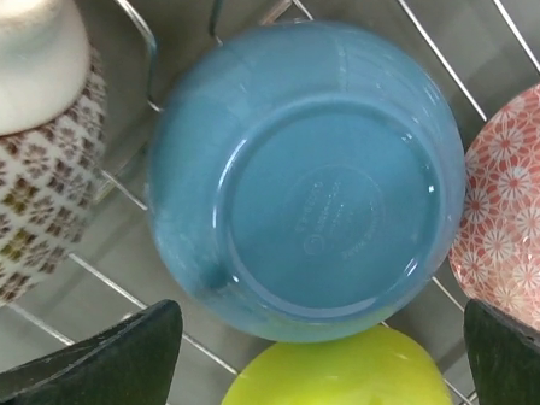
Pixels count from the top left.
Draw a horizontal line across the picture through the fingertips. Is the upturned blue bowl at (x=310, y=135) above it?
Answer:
Yes
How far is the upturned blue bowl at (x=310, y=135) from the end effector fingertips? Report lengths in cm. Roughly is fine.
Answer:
About 5 cm
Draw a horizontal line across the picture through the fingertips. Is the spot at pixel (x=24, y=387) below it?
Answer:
Yes
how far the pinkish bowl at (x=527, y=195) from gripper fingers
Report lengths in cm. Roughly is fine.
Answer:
About 9 cm
